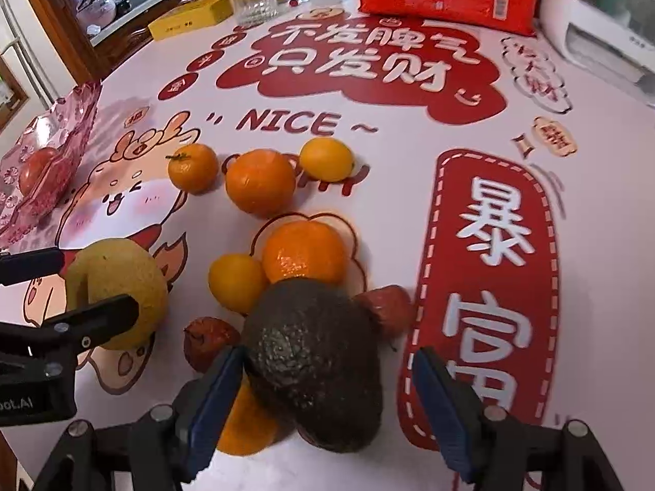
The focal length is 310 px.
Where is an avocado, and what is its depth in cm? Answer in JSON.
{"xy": [313, 363], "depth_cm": 10.8}
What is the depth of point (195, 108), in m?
0.28
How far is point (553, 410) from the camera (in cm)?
12.8
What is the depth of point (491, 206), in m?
0.19
